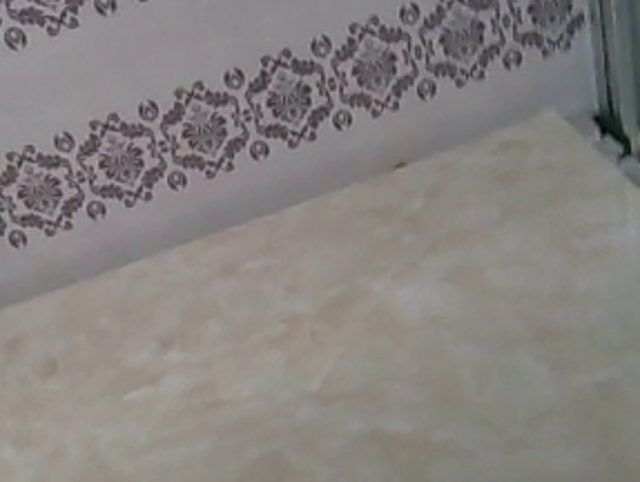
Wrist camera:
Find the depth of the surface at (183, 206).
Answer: I'd estimate 608 millimeters.
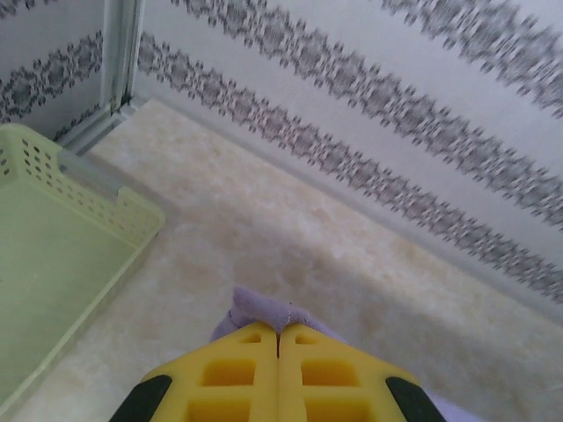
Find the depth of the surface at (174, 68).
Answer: I'd estimate 570 millimeters.
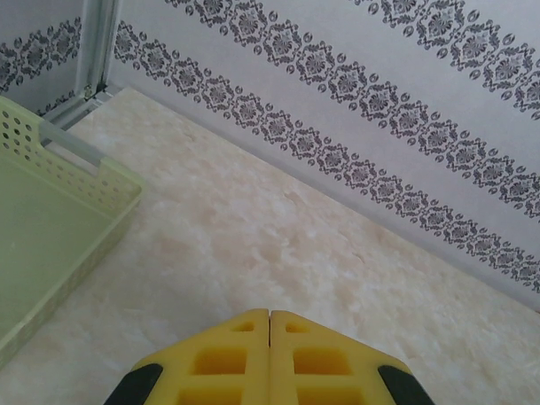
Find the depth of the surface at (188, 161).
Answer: I'd estimate 577 millimeters.
